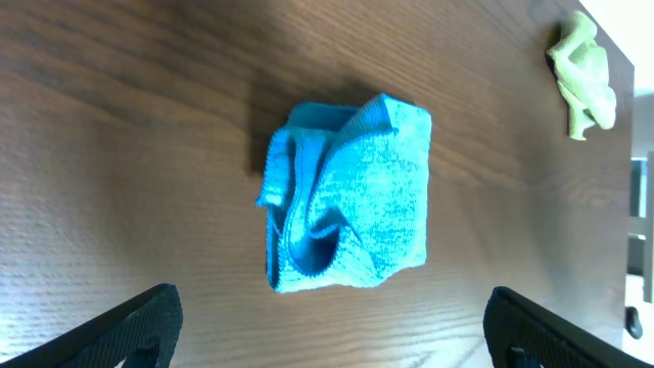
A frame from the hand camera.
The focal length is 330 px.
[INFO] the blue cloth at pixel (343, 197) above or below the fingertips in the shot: Above
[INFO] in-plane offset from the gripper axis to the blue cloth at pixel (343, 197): Right by 10 millimetres, down by 29 millimetres
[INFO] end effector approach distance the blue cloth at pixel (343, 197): 116 millimetres
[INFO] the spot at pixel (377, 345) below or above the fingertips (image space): Below
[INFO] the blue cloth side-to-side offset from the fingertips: Right by 10 millimetres
